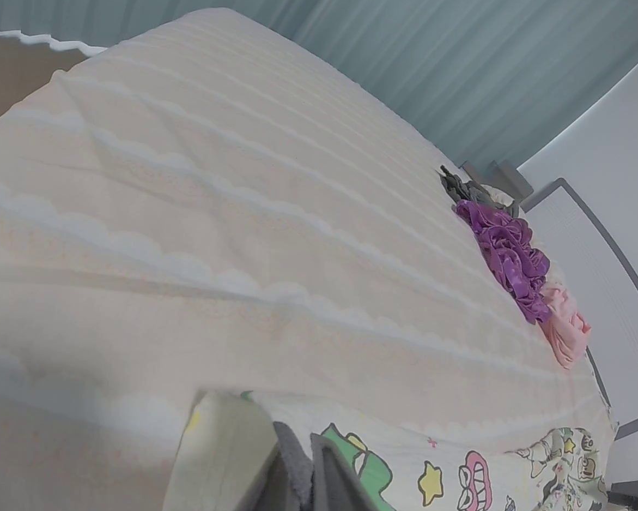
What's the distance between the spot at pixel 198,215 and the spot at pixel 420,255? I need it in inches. 9.4 inches.
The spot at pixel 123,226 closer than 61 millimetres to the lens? Nope.
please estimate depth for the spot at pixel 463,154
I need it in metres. 1.718 metres.
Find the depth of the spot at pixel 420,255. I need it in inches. 12.2 inches.
